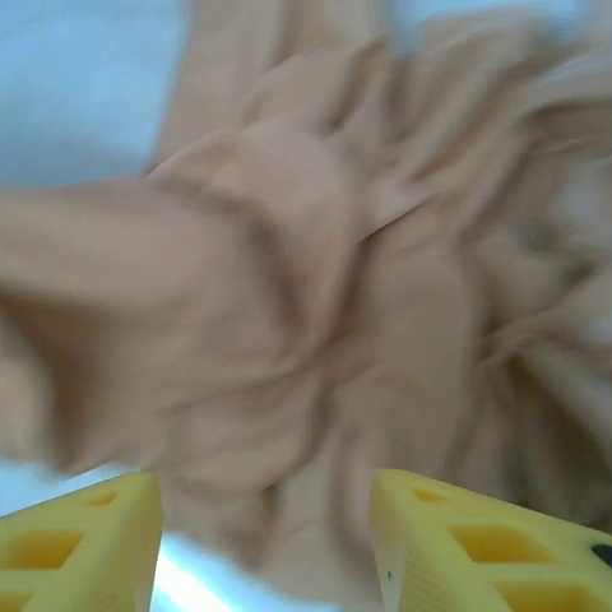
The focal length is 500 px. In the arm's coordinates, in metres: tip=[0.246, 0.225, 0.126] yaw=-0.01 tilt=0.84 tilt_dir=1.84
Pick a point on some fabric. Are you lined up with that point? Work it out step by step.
Fabric: pixel (380, 258)
Spot straight below the gripper: (347, 489)
Error right in the picture ≈ 0.021 m
Error up in the picture ≈ 0.087 m
Picture right, in the arm's axes = (cos(yaw), sin(yaw)) = (cos(-0.01), sin(-0.01)) = (1.000, -0.010)
Picture up, in the arm's axes = (-sin(yaw), cos(yaw)) = (0.010, 1.000)
Move = error right × picture right + error up × picture up = 0.021 × (1.000, -0.010) + 0.087 × (0.010, 1.000) = (0.022, 0.087) m
Goal = tip + move = (0.246, 0.225) + (0.022, 0.087) = (0.268, 0.312) m
Length of the move = √(0.022² + 0.087²) = 0.090 m
Lined up (within 0.02 m)? 0.090 ≥ 0.02, so no
